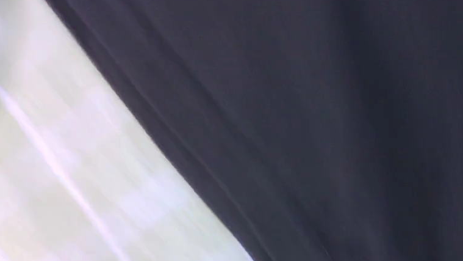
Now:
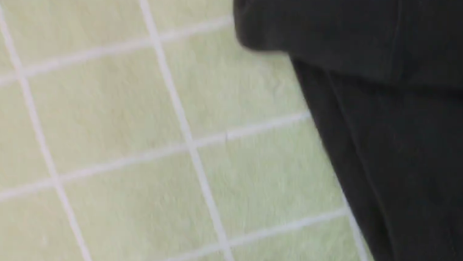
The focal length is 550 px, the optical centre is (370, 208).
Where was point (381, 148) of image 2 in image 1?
[250, 194]
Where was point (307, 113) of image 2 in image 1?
[186, 187]
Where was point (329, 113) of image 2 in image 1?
[202, 181]
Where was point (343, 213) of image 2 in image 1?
[240, 253]
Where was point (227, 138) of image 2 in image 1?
[135, 224]
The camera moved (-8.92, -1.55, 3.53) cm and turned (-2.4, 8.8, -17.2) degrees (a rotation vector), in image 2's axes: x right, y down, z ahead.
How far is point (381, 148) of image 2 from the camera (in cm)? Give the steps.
Match in image 1: (250, 194)
Lens distortion: small
With the camera's turn undone = (250, 194) rotated by (2.4, -8.8, 17.2) degrees = (172, 120)
Shift in x = 172 - 381 = -209 px
Pixels from centre = 172 - 370 = -198 px
Depth = (focal length × move right - pixels from centre × move ahead) / shift = (550 × (-8.92) - (-198) × 3.53) / (-209) = (-4906 - (-698.94)) / (-209) = -4207.06 / (-209) = 20.1 cm
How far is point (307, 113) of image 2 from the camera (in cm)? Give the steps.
Match in image 1: (186, 187)
Lens distortion: small
With the camera's turn undone = (186, 187) rotated by (2.4, -8.8, 17.2) degrees = (106, 92)
Shift in x = 106 - 307 = -201 px
Pixels from centre = 106 - 370 = -264 px
Depth = (focal length × move right - pixels from centre × move ahead) / shift = (550 × (-8.92) - (-264) × 3.53) / (-201) = (-4906 - (-931.92)) / (-201) = -3974.08 / (-201) = 19.8 cm
